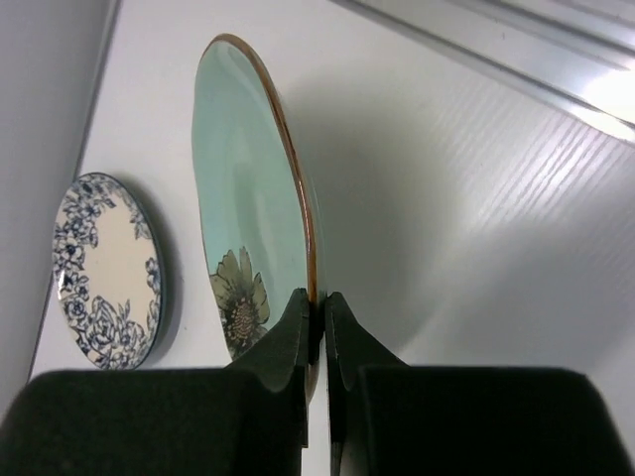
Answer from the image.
> What's the distance from my viewpoint to the point at (57, 115)?
around 46.9cm
> How far is the point at (426, 411) from the patterned plate at (104, 268)?
around 48.1cm
> The patterned plate at (104, 268) is further than the point at (564, 112) by how much?
around 24.6cm
> How far is the point at (570, 195) from me, looking through this camera?
around 19.5cm
